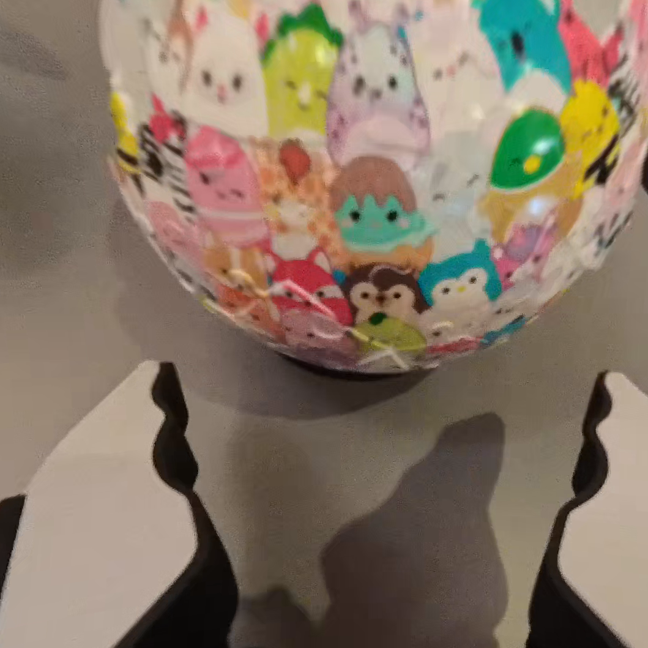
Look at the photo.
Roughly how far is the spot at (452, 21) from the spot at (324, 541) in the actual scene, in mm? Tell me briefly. The actual distance between the spot at (452, 21) and the spot at (324, 541) is close to 135mm.
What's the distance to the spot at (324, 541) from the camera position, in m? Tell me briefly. The spot at (324, 541) is at a depth of 0.149m.
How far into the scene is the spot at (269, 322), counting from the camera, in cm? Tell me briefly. Relative to the camera, the spot at (269, 322) sits at a depth of 10.6cm.
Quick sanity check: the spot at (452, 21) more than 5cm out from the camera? Yes.
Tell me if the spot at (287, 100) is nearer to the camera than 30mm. No.
